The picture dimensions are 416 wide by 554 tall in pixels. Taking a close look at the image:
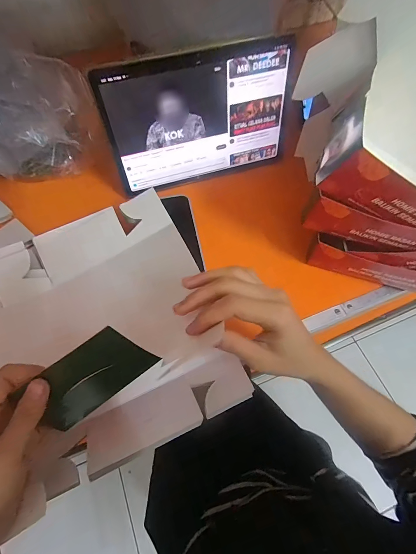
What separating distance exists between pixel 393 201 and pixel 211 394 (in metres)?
0.25

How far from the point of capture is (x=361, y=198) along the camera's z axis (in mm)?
275

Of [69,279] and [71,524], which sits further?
[71,524]

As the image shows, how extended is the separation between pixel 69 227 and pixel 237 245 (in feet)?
0.73

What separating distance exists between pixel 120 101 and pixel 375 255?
1.563ft

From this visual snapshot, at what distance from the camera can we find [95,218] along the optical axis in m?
0.39

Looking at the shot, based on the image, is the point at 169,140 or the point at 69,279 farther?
the point at 169,140

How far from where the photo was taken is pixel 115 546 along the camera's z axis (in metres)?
0.93

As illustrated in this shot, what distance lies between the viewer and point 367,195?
0.885ft

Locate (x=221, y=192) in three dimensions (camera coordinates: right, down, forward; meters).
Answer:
(0.020, -0.125, 0.437)

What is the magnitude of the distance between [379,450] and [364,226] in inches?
9.27

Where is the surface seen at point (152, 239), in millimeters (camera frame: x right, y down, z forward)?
(-69, -46, 366)

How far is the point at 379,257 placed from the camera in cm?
32.7

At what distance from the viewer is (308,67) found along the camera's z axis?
30.4 cm

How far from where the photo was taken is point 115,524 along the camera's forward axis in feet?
3.13

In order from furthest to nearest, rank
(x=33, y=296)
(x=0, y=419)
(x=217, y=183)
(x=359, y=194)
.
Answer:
(x=217, y=183), (x=33, y=296), (x=359, y=194), (x=0, y=419)

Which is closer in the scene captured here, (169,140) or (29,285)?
(29,285)

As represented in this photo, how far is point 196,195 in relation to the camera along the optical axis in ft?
1.44

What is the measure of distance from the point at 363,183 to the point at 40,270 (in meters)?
0.37

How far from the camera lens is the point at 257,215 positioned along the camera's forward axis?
0.41 meters

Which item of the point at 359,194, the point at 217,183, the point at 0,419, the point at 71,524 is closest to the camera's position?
the point at 0,419

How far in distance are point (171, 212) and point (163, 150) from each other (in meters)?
0.09

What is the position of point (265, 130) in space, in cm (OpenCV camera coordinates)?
(8.5, -21.6, 43.4)
